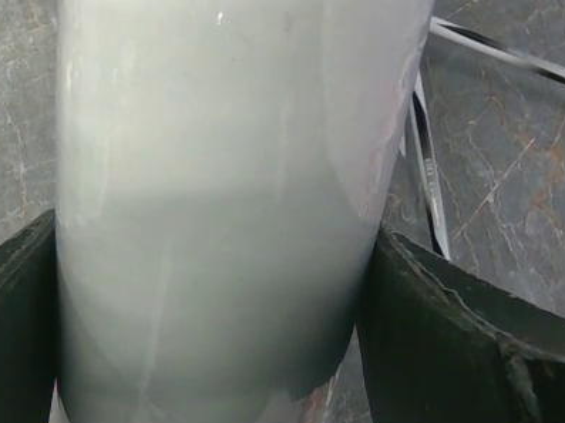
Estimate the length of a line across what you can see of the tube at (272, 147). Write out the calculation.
Physical size ≈ 5.5 cm
Endpoints: (57, 144), (394, 150)
Size in the image = sqrt((394 - 57)^2 + (150 - 144)^2) = 337 px
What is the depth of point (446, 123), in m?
0.288
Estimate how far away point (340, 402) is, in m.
0.275
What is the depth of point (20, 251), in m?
0.112
